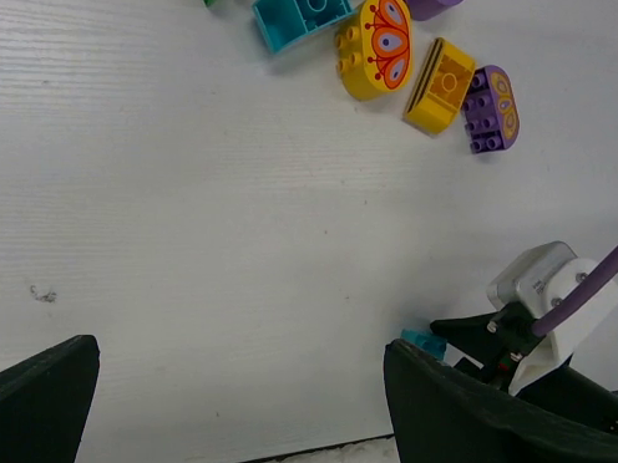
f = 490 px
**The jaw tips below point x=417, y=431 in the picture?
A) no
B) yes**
A

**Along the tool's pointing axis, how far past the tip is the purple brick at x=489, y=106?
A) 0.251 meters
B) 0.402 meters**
A

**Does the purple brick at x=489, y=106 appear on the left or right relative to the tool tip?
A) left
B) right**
B

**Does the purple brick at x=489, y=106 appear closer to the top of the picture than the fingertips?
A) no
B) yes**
B

